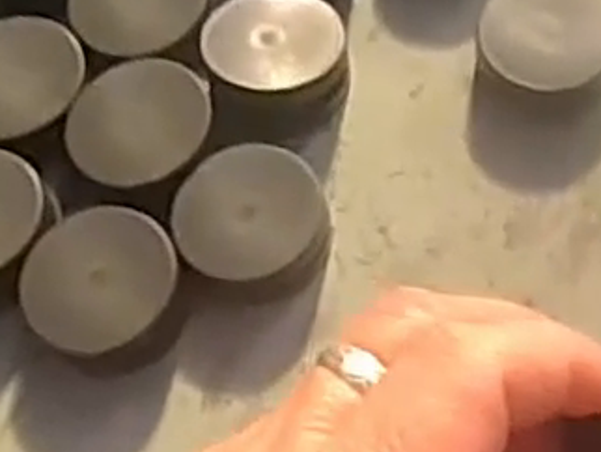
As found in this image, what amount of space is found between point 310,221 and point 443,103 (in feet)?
0.153

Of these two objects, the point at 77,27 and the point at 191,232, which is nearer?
the point at 191,232

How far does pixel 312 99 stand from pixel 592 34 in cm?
6.6

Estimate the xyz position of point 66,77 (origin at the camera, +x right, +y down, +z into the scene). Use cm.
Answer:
(-5.3, -3.4, 29.5)

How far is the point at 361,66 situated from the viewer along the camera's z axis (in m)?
0.300

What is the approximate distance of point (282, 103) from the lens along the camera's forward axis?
284mm

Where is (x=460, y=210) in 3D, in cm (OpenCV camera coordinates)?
(3.6, -0.4, 28.1)

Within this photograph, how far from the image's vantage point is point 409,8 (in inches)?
12.00

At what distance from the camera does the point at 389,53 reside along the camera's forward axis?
0.300 m

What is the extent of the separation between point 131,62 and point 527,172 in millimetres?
95

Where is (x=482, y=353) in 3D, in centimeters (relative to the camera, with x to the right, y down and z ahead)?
(2.8, 2.0, 19.3)

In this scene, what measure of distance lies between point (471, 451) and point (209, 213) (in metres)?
0.104

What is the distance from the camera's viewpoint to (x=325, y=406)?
0.657 feet

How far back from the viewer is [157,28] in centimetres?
29.8

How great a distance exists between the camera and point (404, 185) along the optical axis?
28.5 centimetres

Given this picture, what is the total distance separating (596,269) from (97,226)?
10.9 centimetres

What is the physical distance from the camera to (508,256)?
10.76 inches

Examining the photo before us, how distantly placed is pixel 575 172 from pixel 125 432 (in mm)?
114

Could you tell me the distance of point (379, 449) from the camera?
18.6 cm
